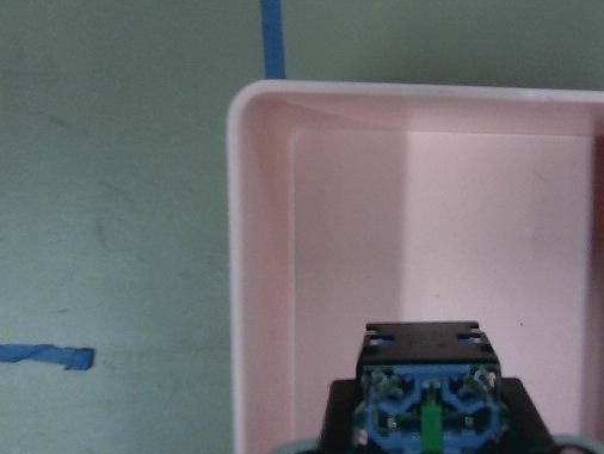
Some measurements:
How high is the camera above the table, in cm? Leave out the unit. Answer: 28.4
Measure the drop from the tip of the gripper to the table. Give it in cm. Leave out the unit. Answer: 13.2
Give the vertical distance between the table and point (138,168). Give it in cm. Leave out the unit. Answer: 0.0
